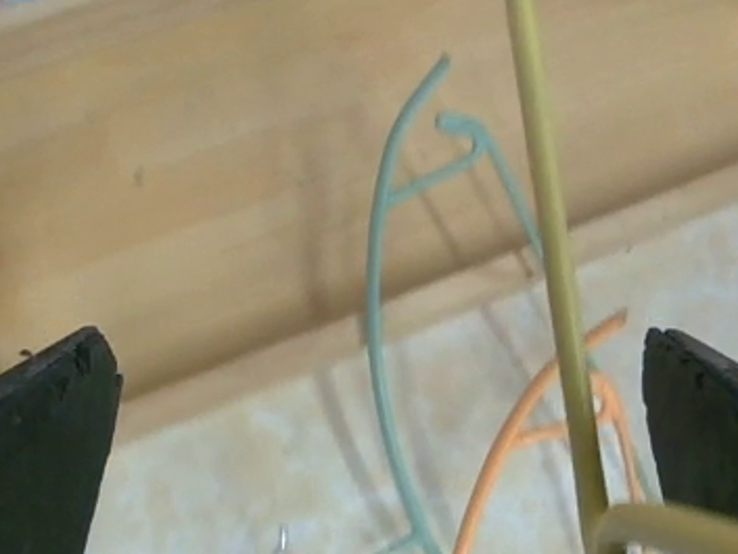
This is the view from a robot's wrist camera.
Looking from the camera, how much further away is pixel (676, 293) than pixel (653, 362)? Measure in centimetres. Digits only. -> 38.1
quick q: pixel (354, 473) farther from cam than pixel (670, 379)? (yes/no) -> Yes.
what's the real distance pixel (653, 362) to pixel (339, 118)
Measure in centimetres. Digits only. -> 40.1
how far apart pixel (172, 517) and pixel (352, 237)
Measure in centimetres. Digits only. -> 17.9
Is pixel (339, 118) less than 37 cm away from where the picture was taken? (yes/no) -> No.
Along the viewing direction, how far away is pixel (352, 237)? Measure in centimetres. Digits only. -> 51.3
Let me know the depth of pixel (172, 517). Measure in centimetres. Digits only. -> 48.1
